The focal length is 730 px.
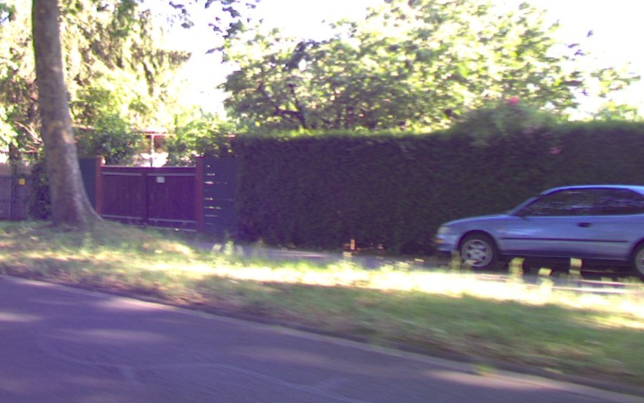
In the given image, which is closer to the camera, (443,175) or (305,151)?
(443,175)

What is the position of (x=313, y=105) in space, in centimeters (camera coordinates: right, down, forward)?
(-27, -261, 2044)

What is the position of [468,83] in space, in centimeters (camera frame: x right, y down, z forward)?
(346, -280, 1817)

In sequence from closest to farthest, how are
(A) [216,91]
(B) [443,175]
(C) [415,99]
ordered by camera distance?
(B) [443,175]
(C) [415,99]
(A) [216,91]

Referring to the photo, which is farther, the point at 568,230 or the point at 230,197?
the point at 230,197

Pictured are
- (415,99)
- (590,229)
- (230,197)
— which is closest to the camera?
(590,229)

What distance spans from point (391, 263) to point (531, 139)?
3.38m

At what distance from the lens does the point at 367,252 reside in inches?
629

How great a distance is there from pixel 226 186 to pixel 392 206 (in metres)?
4.51

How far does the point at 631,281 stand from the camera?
11377 millimetres

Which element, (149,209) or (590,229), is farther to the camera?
(149,209)

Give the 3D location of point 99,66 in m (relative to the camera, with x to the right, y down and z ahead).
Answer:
(-7.44, -4.40, 23.48)

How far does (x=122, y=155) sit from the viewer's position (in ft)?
69.2

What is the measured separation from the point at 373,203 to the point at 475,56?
480 cm

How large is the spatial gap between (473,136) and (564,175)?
1630 millimetres

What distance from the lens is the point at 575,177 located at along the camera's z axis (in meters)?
13.4

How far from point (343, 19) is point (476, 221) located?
6.63 meters

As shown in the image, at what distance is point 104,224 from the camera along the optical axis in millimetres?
10938

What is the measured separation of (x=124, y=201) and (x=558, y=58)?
11.6 metres

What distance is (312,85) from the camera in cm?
2041

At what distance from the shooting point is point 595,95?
18878mm

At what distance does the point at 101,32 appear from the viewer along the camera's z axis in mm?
24194

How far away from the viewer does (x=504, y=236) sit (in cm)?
1212
